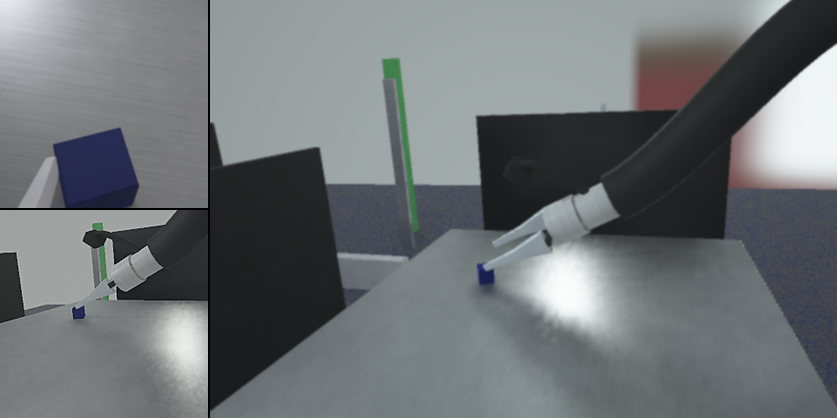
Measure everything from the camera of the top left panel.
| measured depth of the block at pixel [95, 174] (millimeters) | 153 |
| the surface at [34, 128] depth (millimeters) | 192 |
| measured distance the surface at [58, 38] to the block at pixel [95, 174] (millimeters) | 94 |
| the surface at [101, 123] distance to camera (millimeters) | 194 |
